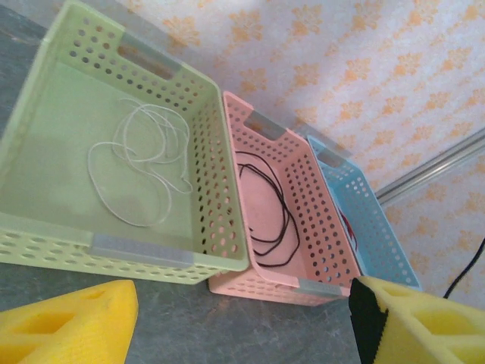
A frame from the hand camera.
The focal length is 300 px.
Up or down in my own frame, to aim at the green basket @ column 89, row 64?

up

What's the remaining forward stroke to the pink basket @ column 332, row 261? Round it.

0.28 metres

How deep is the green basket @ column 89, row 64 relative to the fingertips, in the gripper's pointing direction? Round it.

0.34 metres

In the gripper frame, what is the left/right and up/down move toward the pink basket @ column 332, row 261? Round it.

0.13 metres to the right; 0.23 metres down

